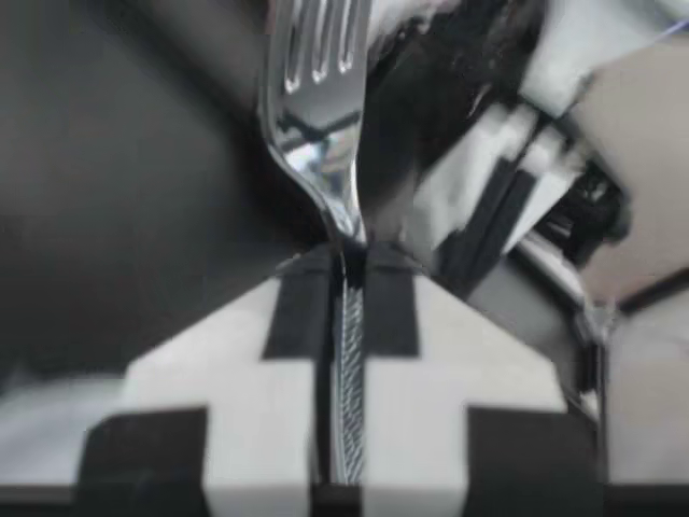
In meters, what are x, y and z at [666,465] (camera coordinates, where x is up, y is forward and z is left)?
(-0.197, 0.683, -0.325)

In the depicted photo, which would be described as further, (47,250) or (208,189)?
(208,189)

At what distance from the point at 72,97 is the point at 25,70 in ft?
0.123

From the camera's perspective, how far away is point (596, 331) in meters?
0.870

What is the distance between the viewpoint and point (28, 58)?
0.520 metres

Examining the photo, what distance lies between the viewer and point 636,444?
731 millimetres

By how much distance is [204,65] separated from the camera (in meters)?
0.617

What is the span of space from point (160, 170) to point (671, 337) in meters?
0.600

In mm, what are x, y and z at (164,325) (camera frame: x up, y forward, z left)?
(-42, 502, 130)

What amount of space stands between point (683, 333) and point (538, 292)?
0.558 feet

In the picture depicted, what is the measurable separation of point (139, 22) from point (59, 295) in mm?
287

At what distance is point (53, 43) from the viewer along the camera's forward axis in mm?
540

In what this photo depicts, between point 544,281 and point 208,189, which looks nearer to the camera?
point 208,189

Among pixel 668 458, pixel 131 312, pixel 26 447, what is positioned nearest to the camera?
pixel 26 447

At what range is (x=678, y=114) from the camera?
783mm

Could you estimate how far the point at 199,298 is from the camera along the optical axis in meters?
0.530

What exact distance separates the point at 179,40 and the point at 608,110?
1.678 ft

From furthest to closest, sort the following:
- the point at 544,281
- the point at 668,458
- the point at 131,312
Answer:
1. the point at 544,281
2. the point at 668,458
3. the point at 131,312

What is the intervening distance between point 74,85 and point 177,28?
0.120 meters

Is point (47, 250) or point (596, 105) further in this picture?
point (596, 105)

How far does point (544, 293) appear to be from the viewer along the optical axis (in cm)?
87.5

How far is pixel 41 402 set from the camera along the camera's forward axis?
0.411 meters

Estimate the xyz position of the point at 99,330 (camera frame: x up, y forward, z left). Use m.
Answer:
(-0.042, 0.468, 0.165)
